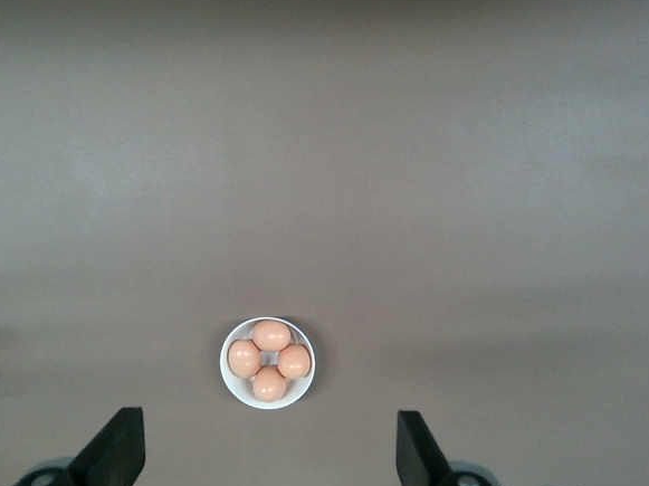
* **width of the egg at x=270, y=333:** 2 inches
